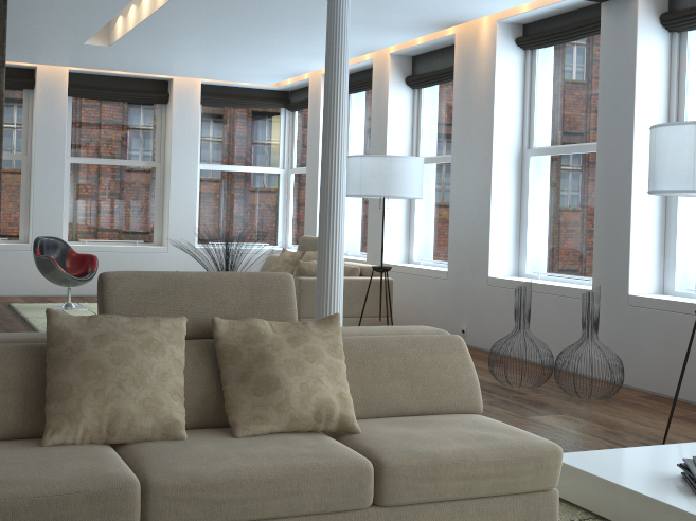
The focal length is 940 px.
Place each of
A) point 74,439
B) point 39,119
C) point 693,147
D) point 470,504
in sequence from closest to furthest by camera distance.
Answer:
point 74,439, point 470,504, point 693,147, point 39,119

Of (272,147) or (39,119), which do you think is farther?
(272,147)

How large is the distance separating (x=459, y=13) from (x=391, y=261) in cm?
320

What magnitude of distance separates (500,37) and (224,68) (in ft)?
14.2

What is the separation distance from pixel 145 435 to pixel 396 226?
7.49m

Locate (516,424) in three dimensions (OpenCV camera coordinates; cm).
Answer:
(98, 95, 560)

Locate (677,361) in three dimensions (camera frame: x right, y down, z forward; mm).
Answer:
(2247, 686, 6598)

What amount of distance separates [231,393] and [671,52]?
5062 mm

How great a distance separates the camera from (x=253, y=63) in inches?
441

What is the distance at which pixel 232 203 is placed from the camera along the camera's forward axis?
1354 centimetres

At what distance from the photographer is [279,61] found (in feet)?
36.4

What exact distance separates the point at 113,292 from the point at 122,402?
48 cm

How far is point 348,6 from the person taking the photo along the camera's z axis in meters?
6.06

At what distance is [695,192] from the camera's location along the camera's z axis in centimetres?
486

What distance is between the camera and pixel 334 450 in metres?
3.23

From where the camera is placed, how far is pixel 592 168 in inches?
310

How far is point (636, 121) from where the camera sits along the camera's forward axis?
6968 mm

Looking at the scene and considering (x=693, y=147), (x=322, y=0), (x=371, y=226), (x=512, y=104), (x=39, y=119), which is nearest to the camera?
(x=693, y=147)

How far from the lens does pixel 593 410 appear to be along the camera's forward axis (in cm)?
612

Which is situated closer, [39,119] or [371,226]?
[371,226]

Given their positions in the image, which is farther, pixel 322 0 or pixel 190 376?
pixel 322 0

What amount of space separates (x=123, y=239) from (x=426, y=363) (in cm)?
963

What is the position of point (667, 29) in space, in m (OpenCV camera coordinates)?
(2.37, -1.72, 7.02)
